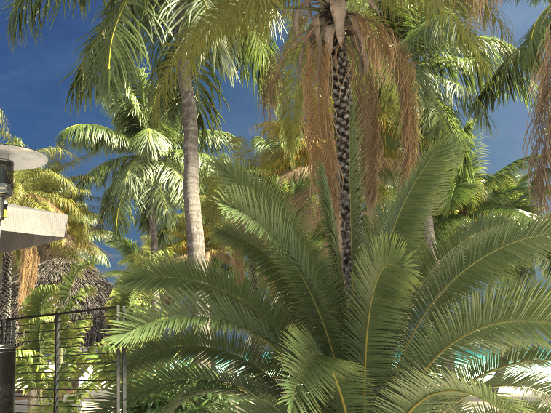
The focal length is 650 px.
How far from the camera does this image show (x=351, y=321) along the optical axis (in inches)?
252

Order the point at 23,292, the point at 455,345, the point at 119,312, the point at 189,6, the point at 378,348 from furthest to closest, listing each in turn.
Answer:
the point at 23,292 > the point at 189,6 > the point at 378,348 > the point at 455,345 > the point at 119,312

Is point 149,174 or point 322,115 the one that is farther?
point 149,174

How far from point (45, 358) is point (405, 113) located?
31.5 ft

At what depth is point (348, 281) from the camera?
882 centimetres

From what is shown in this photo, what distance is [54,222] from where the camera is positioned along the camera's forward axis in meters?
5.71

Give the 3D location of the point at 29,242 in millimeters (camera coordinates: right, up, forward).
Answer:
(-2371, -348, 6193)

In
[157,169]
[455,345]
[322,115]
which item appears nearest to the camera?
[455,345]

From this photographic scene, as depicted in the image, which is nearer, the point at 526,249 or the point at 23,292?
the point at 526,249

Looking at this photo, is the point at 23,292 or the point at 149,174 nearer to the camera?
the point at 23,292

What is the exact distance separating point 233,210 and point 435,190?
2482mm

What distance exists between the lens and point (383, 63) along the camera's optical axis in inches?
428

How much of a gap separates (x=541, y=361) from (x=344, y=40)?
5.40 metres

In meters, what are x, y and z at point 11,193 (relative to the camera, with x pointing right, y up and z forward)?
(-2.00, 0.10, 4.87)

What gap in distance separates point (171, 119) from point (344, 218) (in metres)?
9.39

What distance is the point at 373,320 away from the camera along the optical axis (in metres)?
5.53

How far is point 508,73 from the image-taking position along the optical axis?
69.3ft

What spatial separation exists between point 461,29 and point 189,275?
665 centimetres

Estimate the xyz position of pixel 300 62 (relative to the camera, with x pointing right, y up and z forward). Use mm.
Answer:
(366, 2141, 9633)

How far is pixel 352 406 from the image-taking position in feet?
19.8

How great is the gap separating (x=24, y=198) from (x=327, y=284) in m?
17.0

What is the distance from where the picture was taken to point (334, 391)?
563 cm

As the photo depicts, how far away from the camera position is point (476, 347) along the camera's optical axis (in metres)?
5.45
